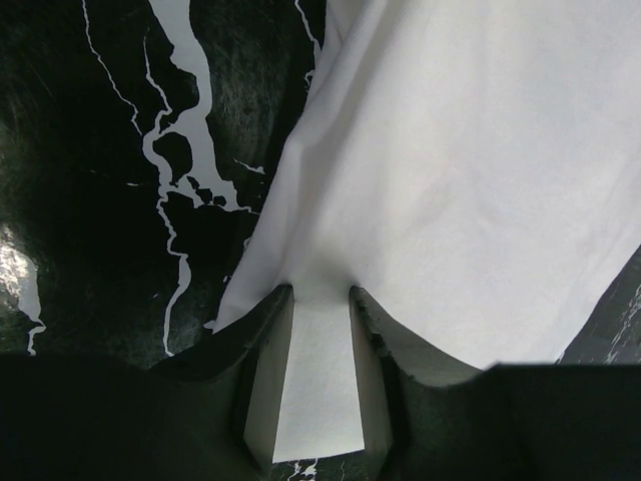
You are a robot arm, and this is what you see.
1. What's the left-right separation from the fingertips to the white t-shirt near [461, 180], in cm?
right by 5.6 centimeters
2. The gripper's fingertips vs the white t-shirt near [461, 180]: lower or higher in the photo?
lower
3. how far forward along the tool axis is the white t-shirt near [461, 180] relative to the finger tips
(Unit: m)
0.035 meters
